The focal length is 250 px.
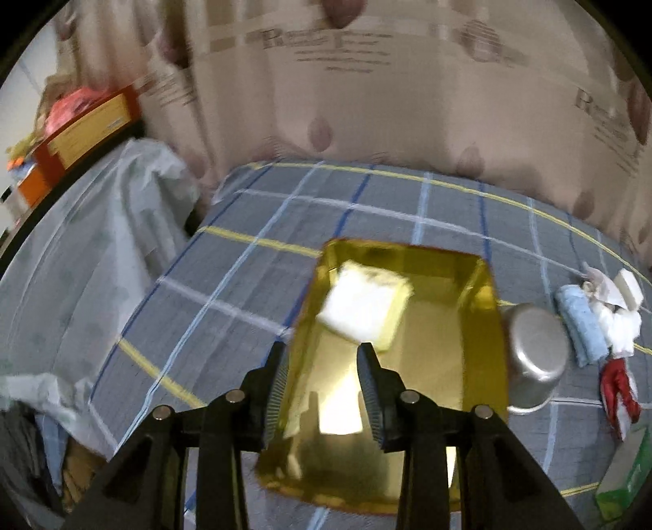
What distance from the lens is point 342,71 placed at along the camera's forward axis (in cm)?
30.1

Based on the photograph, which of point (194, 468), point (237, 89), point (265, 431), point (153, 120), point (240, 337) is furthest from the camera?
point (153, 120)

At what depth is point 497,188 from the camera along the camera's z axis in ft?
1.14

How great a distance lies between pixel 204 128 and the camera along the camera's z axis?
38.2cm

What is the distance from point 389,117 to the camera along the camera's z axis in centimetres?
34.6

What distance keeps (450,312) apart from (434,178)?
0.879 feet

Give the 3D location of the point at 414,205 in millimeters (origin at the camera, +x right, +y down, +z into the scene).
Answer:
(142, -115, 351)

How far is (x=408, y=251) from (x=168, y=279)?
31.6 centimetres

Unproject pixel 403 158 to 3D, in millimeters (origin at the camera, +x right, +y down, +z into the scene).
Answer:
(150, -223, 401)

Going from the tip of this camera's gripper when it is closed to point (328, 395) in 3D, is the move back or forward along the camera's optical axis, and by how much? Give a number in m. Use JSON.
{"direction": "forward", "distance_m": 0.073}

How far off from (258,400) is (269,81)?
517mm

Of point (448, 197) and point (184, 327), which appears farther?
point (448, 197)

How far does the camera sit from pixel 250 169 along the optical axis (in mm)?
487

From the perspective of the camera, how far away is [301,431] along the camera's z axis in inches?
7.26

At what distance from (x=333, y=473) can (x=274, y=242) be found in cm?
28.1

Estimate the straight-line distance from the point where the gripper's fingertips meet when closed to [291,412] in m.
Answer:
0.11

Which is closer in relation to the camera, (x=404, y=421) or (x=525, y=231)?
(x=404, y=421)

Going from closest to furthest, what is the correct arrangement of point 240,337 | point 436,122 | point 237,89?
point 240,337 → point 436,122 → point 237,89

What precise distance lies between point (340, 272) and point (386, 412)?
0.19 meters

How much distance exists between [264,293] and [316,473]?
0.20 metres

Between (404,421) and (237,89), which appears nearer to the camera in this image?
(404,421)

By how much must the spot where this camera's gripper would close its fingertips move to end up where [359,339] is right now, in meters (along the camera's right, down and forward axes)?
(0.035, 0.018, 0.091)

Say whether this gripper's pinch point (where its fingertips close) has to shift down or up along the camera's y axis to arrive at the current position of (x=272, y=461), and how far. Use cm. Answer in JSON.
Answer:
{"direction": "down", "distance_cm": 10.9}

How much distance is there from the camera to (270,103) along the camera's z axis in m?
0.40

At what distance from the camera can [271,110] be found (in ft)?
1.37

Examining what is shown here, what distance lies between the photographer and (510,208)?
327mm

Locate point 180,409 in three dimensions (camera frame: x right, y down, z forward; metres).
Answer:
(-0.142, 0.129, 0.198)
